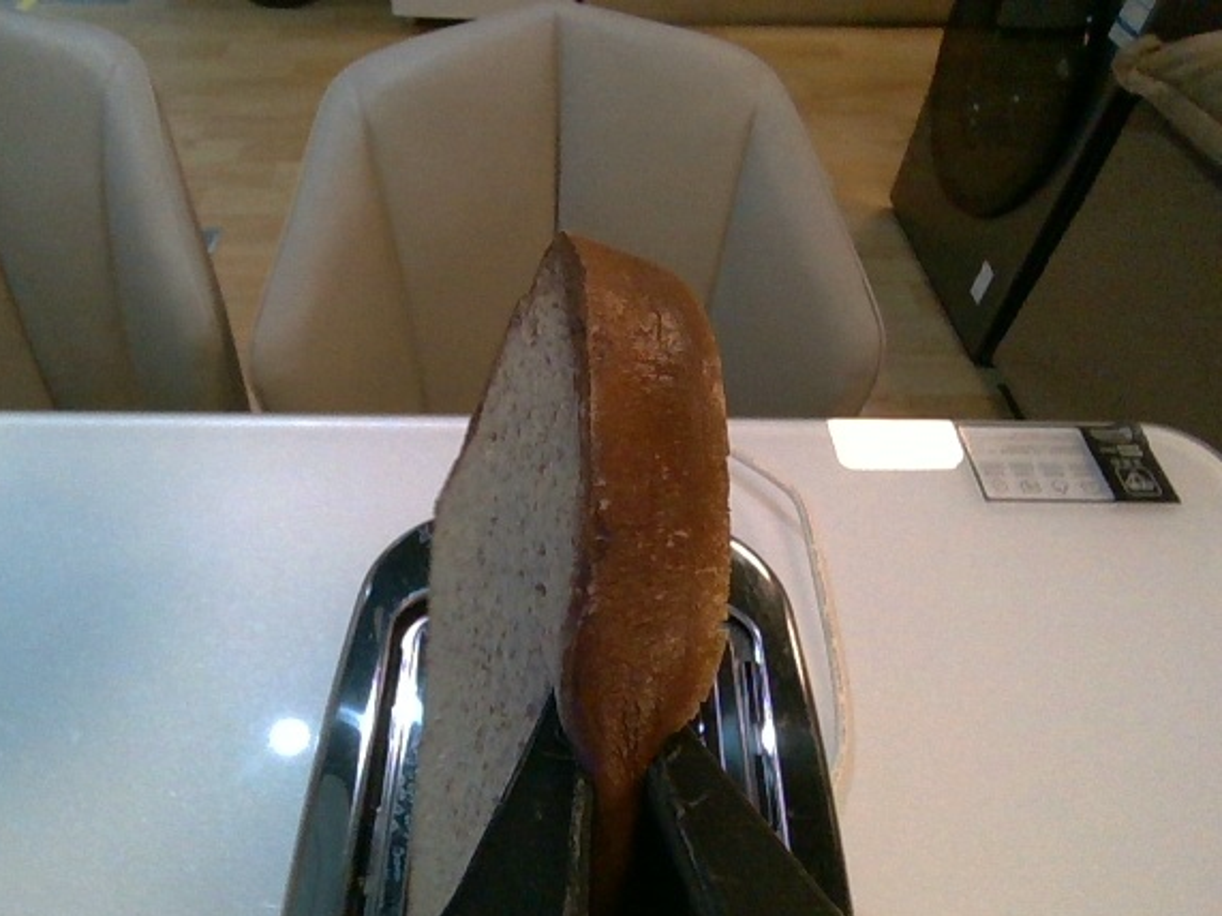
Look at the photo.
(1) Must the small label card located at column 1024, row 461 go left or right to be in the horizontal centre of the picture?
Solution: left
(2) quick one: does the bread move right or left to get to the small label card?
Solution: right
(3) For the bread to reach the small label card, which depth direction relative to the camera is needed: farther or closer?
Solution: farther
